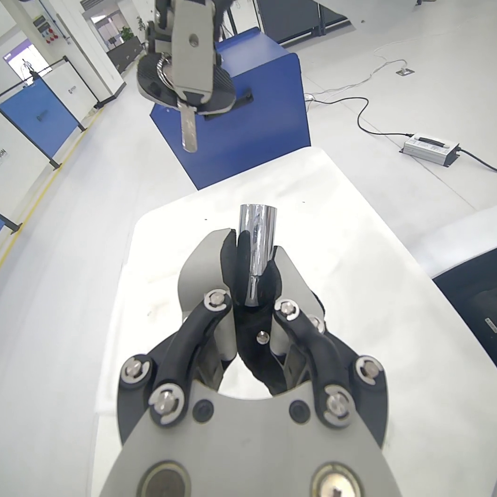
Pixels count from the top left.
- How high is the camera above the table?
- 36.3 cm
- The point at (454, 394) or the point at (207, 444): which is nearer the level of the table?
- the point at (454, 394)
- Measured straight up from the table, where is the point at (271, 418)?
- 29.3 cm
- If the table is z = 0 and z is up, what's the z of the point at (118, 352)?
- 3.0 cm
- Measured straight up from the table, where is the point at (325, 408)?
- 29.0 cm
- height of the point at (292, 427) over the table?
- 29.2 cm
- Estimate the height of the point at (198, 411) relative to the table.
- 29.7 cm
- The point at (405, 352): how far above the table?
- 0.0 cm
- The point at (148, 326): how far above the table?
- 2.9 cm
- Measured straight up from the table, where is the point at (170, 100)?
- 33.3 cm
